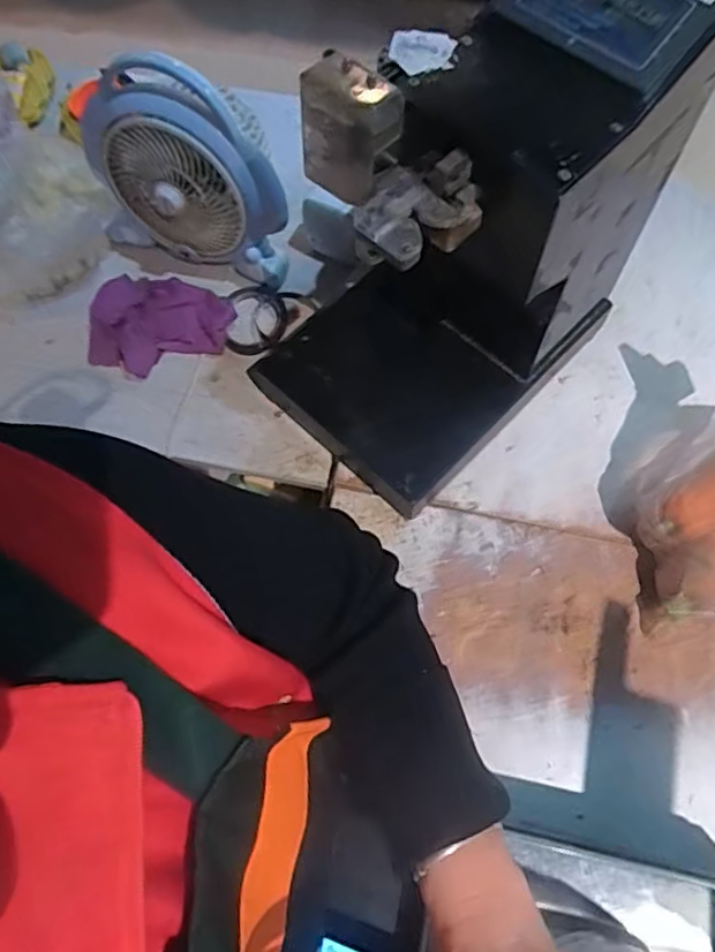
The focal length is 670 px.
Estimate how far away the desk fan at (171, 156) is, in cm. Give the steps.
Endpoints: (113, 60), (277, 289)
Real span ≈ 34.2 cm
Apparent span = √((277 - 113)² + (289 - 60)²) = 282 px
Depth = focal length · real span / apparent span = 670 · 34.2 / 282 = 81.3 cm
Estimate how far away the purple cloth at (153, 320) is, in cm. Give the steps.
Endpoints: (88, 316), (235, 316)
Real span ≈ 19.1 cm
Apparent span = 235 - 88 = 147 px
Depth = focal length · real span / apparent span = 670 · 19.1 / 147 = 87.1 cm
